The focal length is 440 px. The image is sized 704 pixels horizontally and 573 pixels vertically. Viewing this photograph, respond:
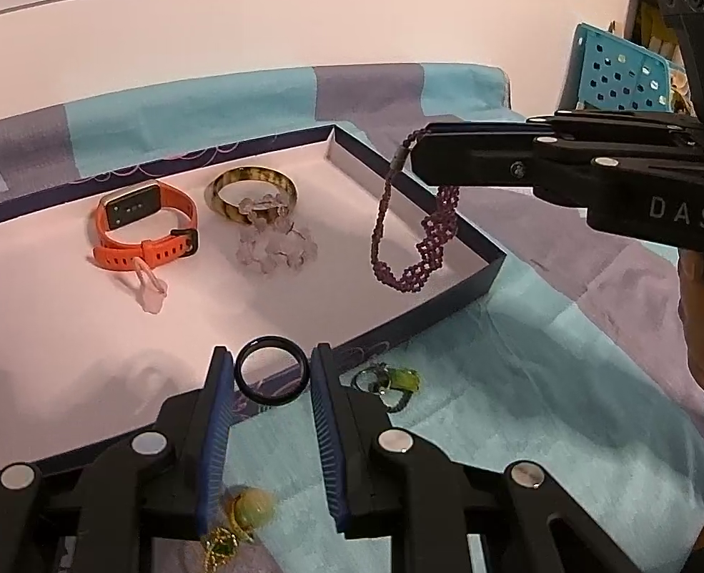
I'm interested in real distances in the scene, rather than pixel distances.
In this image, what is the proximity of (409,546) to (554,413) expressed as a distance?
0.652ft

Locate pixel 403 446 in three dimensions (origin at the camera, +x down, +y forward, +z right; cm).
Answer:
(3.1, 8.1, 1.1)

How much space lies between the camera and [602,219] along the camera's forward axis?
4.26 inches

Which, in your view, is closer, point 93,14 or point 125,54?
point 93,14

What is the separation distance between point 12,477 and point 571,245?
0.389 m

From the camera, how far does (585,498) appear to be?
188 millimetres

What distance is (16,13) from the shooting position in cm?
21.4

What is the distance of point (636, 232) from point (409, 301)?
0.168 metres

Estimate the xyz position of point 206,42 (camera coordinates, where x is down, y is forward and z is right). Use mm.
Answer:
(-223, 341, -127)

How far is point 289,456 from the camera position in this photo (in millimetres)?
183

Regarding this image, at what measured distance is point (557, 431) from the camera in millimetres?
216

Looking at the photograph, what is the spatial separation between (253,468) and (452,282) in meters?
0.171

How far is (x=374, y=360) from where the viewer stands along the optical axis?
0.751ft

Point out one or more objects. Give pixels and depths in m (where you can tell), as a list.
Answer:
- pink hair tie (151, 287)
- amber bangle (253, 192)
- gold-green pendant (237, 530): 0.145 m
- green ring (391, 383)
- orange watch (144, 229)
- clear bead bracelet (273, 247)

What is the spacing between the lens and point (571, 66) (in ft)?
2.573

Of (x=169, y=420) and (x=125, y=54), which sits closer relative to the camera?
(x=169, y=420)

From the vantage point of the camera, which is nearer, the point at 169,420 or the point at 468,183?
the point at 169,420

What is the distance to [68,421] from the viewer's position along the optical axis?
162 millimetres
